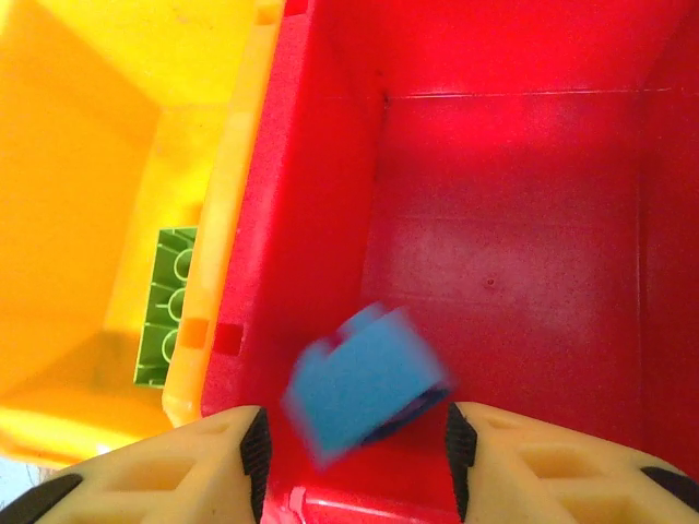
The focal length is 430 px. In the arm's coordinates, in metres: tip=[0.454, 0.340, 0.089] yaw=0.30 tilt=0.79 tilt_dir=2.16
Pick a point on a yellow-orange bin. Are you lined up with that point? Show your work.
Yellow-orange bin: at (98, 164)
Going straight down, the gripper lands at: (360, 423)
Error right in the picture ≈ -0.126 m
Error up in the picture ≈ 0.107 m
Picture right, in the arm's axes = (cos(yaw), sin(yaw)) = (cos(0.30), sin(0.30)) = (0.955, 0.296)
Picture up, in the arm's axes = (-sin(yaw), cos(yaw)) = (-0.296, 0.955)
Move = error right × picture right + error up × picture up = -0.126 × (0.955, 0.296) + 0.107 × (-0.296, 0.955) = (-0.152, 0.065) m
Target = tip + move = (0.454, 0.340) + (-0.152, 0.065) = (0.302, 0.405) m
Distance to move = √((-0.152)² + 0.065²) = 0.165 m
Lined up (within 0.02 m)? 0.165 ≥ 0.02, so no
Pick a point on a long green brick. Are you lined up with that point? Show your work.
Long green brick: at (164, 306)
Going straight down, the gripper lands at: (360, 423)
Error right in the picture ≈ -0.092 m
Error up in the picture ≈ 0.042 m
Picture right, in the arm's axes = (cos(yaw), sin(yaw)) = (cos(0.30), sin(0.30)) = (0.955, 0.296)
Picture up, in the arm's axes = (-sin(yaw), cos(yaw)) = (-0.296, 0.955)
Move = error right × picture right + error up × picture up = -0.092 × (0.955, 0.296) + 0.042 × (-0.296, 0.955) = (-0.100, 0.013) m
Target = tip + move = (0.454, 0.340) + (-0.100, 0.013) = (0.354, 0.353) m
Distance to move = √((-0.100)² + 0.013²) = 0.101 m
Lined up (within 0.02 m)? 0.101 ≥ 0.02, so no
